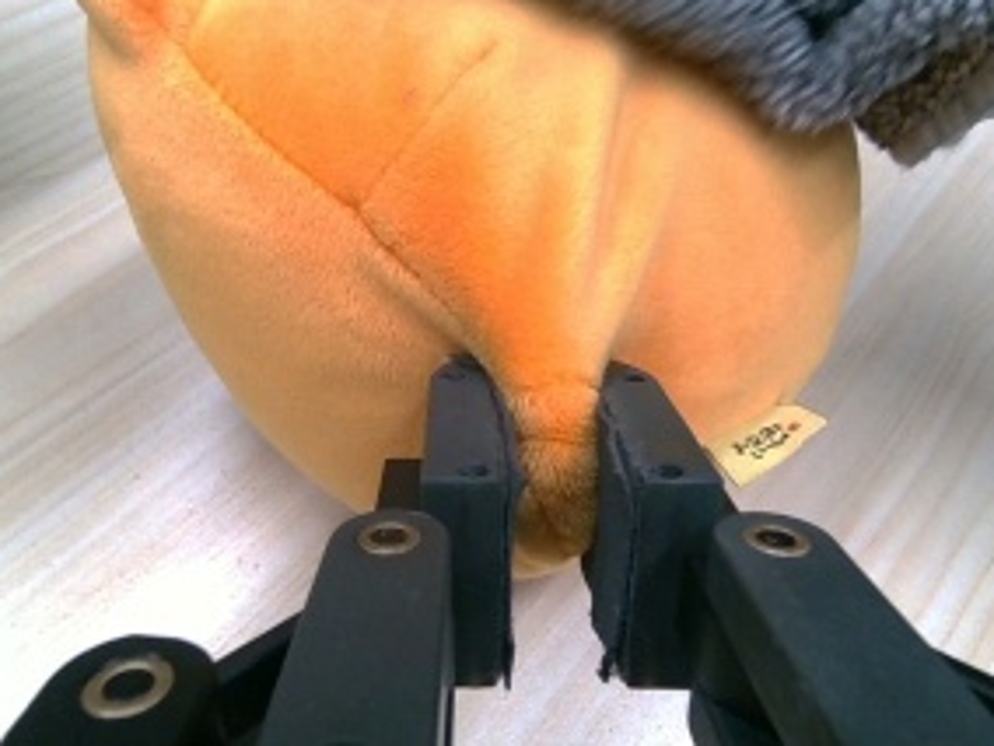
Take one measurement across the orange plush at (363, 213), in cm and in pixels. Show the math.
Real size ≈ 11.4 cm
Endpoints: (95, 99), (793, 398)
Size in the image = √((793 − 95)² + (398 − 99)²) = 759 px
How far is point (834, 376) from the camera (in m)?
0.20
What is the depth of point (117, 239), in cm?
19.6
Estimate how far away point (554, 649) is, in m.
0.15
